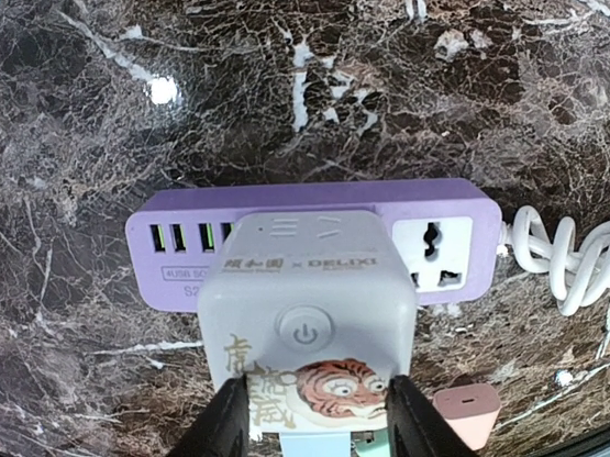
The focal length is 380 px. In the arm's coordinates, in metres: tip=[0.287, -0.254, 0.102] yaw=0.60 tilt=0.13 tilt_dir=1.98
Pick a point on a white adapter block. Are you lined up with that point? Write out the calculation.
White adapter block: pixel (308, 298)
Where the gripper would land: (321, 394)
Gap right in the image ≈ -0.003 m
Gap up in the image ≈ 0.031 m
Image right, in the arm's axes = (cos(yaw), sin(yaw)) = (cos(0.60), sin(0.60)) = (0.825, 0.565)
Image up, in the arm's axes = (-sin(yaw), cos(yaw)) = (-0.565, 0.825)
Move = gap right · image right + gap up · image up = -0.003 · (0.825, 0.565) + 0.031 · (-0.565, 0.825) = (-0.020, 0.024) m
New position = tip + move = (0.287, -0.254) + (-0.020, 0.024) = (0.267, -0.230) m
Distance to move = √((-0.020)² + 0.024²) = 0.031 m
Lined up (within 0.02 m)? 0.031 ≥ 0.02, so no
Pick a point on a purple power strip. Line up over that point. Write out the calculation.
Purple power strip: pixel (172, 275)
Where the gripper would land: (321, 394)
Gap right in the image ≈ -0.062 m
Gap up in the image ≈ 0.004 m
Image right, in the arm's axes = (cos(yaw), sin(yaw)) = (cos(0.60), sin(0.60)) = (0.825, 0.565)
Image up, in the arm's axes = (-sin(yaw), cos(yaw)) = (-0.565, 0.825)
Move = gap right · image right + gap up · image up = -0.062 · (0.825, 0.565) + 0.004 · (-0.565, 0.825) = (-0.053, -0.032) m
New position = tip + move = (0.287, -0.254) + (-0.053, -0.032) = (0.234, -0.286) m
Distance to move = √((-0.053)² + (-0.032)²) = 0.062 m
Lined up to begin with (within 0.02 m)? 0.062 ≥ 0.02, so no
